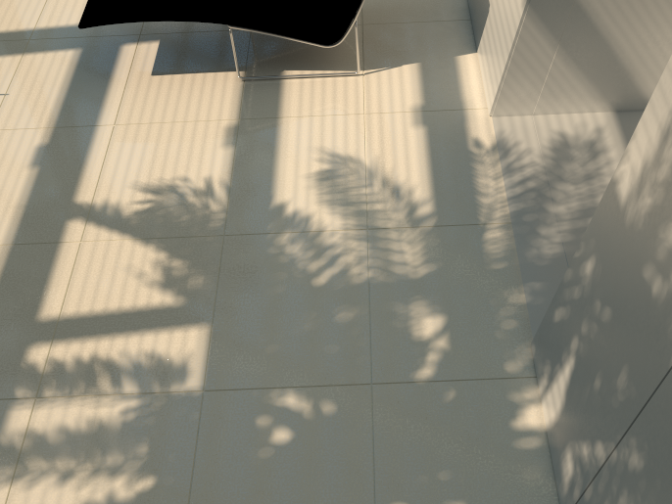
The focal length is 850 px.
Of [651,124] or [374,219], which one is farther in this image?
[374,219]

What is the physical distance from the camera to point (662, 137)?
311cm

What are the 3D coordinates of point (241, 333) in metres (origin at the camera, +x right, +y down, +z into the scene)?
(-0.49, 0.42, 4.42)

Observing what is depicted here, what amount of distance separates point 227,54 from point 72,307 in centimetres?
254

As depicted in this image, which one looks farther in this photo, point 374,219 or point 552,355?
point 374,219

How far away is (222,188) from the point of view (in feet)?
17.4

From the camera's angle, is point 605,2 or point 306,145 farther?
point 306,145

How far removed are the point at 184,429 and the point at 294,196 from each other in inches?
68.6

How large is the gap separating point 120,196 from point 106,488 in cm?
209

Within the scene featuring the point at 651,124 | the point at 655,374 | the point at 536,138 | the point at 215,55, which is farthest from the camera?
the point at 215,55

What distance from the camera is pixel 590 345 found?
3469mm

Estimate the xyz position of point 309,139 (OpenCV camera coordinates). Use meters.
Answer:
(-0.17, -0.70, 5.62)

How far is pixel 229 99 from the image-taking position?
6.01 metres

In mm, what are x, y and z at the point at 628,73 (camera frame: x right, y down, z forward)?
(1818, -1095, 5440)

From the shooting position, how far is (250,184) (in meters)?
5.32

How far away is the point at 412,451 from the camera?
380cm

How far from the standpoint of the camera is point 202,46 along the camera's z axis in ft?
21.4

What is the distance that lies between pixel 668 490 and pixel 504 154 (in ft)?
9.99

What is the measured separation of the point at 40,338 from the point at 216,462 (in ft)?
4.22

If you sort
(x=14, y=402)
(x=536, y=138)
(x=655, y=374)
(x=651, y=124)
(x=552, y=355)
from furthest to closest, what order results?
(x=536, y=138), (x=14, y=402), (x=552, y=355), (x=651, y=124), (x=655, y=374)

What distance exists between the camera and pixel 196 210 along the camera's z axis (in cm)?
517

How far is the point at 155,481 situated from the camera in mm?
3787

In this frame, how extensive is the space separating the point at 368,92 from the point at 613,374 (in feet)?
10.7
